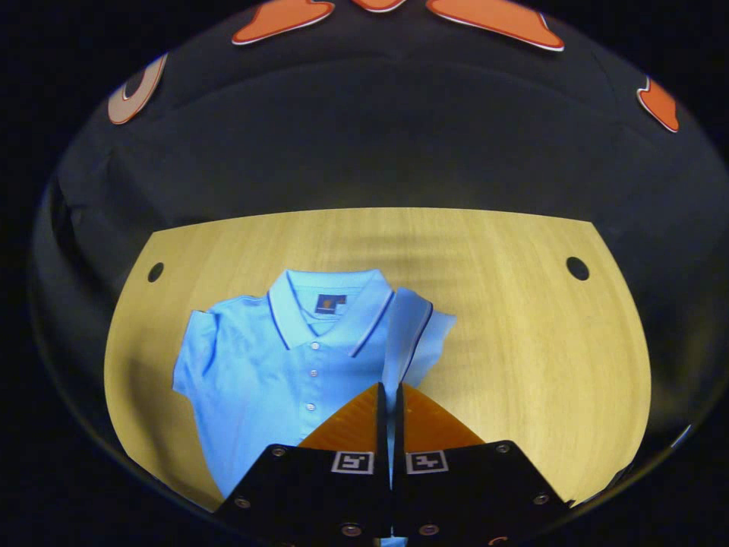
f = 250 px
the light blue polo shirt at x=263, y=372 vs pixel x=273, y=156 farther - pixel x=273, y=156
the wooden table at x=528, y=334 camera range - 26 centimeters
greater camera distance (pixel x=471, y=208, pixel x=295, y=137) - pixel x=471, y=208
